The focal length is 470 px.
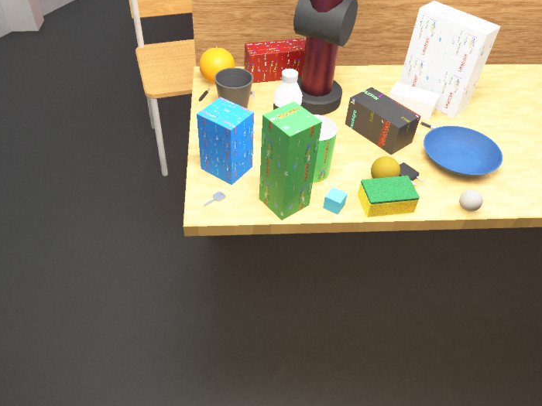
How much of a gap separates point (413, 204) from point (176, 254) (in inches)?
50.41

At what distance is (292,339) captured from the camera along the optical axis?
1696 millimetres

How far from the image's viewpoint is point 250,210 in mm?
850

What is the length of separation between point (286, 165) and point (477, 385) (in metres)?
1.288

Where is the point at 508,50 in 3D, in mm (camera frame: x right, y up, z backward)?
(728, 468, -1491)

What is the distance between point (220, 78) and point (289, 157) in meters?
0.380

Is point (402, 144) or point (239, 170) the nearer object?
point (239, 170)

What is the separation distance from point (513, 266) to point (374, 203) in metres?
1.439

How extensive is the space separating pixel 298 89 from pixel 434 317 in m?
1.228

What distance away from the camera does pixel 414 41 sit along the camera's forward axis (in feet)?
3.458

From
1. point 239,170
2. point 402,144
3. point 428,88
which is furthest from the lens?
point 428,88

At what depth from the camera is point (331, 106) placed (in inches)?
41.43

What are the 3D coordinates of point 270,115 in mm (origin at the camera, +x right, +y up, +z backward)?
(-1, 135, -736)

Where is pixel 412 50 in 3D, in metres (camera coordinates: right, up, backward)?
(0.313, 0.338, -1.069)

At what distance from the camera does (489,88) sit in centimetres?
117.0

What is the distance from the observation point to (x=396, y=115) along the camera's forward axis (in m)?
0.954

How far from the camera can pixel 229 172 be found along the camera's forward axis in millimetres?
871

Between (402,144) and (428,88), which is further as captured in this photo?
(428,88)

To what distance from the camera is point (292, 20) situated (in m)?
1.363

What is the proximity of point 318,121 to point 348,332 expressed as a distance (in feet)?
3.872

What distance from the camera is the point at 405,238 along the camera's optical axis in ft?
6.743

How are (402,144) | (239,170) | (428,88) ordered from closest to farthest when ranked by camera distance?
(239,170)
(402,144)
(428,88)
